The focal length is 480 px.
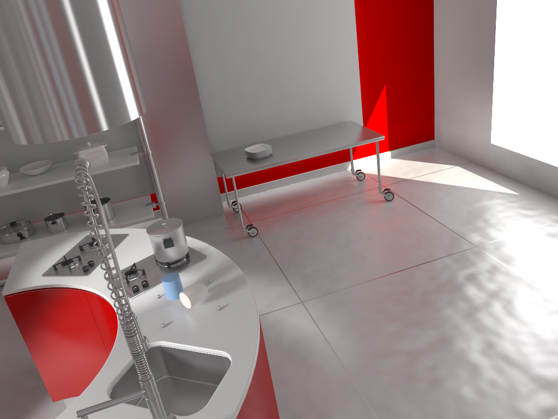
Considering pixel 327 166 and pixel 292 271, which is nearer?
pixel 292 271

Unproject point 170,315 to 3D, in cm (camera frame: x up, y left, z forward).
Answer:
(-47, 48, 213)

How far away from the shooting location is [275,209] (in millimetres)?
5047

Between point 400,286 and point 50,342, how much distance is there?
2.33m

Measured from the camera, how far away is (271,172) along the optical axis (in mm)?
5503

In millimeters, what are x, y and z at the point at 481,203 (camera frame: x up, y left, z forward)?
(59, -1898, 4519)

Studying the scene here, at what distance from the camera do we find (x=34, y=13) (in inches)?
73.2

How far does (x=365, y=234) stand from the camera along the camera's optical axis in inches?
169

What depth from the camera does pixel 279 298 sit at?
11.9 feet

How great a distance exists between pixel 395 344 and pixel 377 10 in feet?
12.1

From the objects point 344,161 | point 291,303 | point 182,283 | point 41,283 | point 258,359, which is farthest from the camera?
point 344,161

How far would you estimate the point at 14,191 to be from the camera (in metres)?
3.91

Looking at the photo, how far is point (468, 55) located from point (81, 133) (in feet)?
14.0

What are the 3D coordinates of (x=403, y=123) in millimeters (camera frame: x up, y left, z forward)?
(1030, -1494, 5797)

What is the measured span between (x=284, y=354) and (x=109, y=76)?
195 centimetres

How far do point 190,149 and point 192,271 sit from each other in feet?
8.25

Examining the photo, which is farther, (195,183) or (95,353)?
(195,183)

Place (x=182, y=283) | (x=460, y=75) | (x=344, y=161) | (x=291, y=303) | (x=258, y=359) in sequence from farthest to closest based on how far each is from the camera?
(x=344, y=161), (x=460, y=75), (x=291, y=303), (x=182, y=283), (x=258, y=359)

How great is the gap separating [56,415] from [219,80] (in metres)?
3.13

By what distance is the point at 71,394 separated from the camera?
9.38 ft

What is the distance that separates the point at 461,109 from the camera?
17.6ft

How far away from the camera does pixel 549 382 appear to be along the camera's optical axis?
102 inches

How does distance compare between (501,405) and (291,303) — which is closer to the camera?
(501,405)
